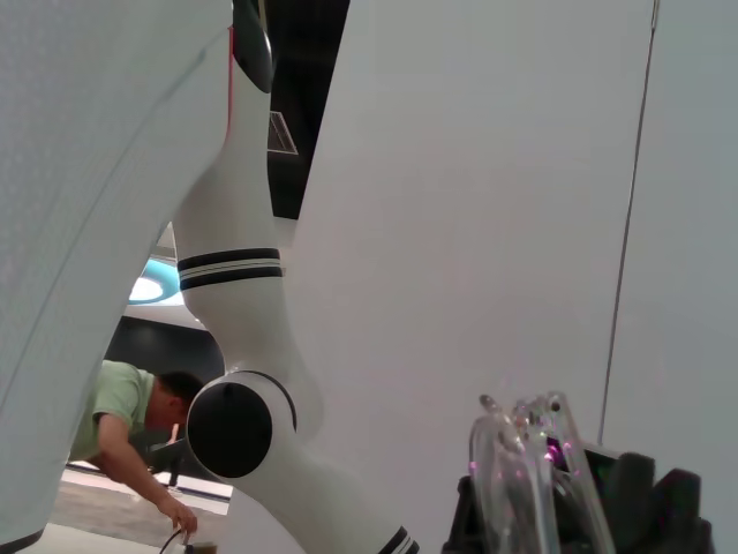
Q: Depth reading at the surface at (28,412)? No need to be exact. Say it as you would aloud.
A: two hundred fifty-four millimetres
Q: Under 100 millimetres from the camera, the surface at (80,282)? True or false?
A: false
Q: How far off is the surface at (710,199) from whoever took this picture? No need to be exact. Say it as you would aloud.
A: seven hundred eighty-five millimetres
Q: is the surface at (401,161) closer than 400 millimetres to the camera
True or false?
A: false
